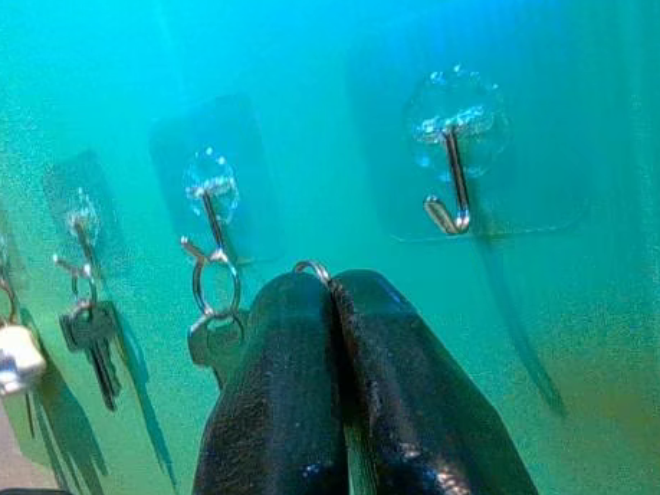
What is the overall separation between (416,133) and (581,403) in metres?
0.07

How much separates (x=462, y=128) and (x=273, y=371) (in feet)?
0.27

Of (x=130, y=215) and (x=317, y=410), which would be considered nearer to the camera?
(x=317, y=410)

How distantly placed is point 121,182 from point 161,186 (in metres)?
0.03

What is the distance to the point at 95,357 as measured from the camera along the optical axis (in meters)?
0.24

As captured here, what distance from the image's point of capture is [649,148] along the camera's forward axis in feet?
0.37

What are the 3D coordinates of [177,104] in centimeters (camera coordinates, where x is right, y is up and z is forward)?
(-4.8, 4.5, 18.2)

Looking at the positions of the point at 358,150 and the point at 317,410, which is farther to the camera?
the point at 358,150

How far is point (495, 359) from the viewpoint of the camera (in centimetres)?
14.2

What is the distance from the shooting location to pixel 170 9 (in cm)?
17.2

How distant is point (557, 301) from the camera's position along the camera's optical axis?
13.1 centimetres

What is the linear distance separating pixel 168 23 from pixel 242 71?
0.03m

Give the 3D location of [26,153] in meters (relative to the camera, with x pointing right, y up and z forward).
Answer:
(-0.136, 0.042, 0.251)

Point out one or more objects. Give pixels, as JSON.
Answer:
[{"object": "key ring", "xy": [312, 265]}]

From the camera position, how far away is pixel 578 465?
140mm

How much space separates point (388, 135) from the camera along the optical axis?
0.14 m

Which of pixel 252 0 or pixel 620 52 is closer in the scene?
pixel 620 52

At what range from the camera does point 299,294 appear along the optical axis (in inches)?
3.44
